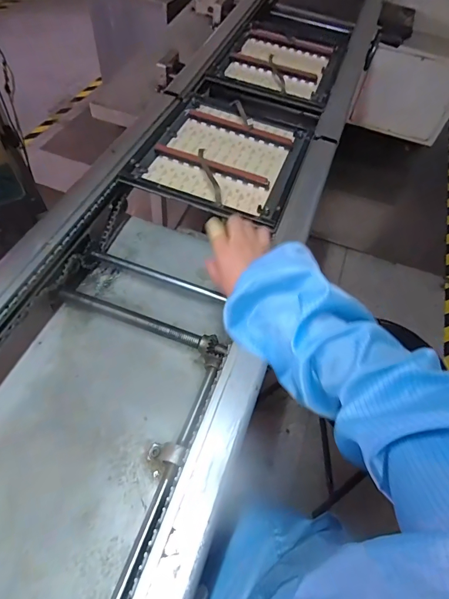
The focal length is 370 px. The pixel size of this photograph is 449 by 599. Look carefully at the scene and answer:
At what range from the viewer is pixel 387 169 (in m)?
1.911

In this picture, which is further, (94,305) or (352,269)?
(352,269)

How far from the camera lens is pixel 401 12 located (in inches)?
55.31

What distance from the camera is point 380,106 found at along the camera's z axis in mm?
1596

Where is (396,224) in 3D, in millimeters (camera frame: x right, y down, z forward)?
(884, -384, 1877)

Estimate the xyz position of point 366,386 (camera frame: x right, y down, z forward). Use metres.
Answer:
(0.145, 0.089, 0.373)

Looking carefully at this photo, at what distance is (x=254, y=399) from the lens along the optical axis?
0.418 metres

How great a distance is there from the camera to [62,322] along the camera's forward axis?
57.5cm

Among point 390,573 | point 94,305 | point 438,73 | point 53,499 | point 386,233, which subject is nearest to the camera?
point 390,573

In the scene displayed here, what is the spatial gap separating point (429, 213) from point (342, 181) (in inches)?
20.89

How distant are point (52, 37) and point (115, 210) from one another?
5.855ft

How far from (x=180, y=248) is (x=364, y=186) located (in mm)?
1703

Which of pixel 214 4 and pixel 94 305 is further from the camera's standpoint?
pixel 214 4

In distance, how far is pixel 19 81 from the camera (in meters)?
1.909

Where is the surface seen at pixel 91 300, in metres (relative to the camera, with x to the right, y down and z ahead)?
(-0.201, 0.001, 0.556)

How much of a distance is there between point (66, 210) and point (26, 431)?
0.315m

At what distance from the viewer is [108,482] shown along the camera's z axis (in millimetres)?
455

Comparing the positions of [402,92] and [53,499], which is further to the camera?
[402,92]

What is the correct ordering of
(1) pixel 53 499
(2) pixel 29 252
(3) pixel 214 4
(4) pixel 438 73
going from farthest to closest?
(4) pixel 438 73, (3) pixel 214 4, (2) pixel 29 252, (1) pixel 53 499

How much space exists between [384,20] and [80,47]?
144.1cm

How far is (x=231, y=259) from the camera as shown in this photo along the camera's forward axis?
472 millimetres

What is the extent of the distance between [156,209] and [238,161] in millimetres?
682

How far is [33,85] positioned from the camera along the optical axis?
1946 millimetres
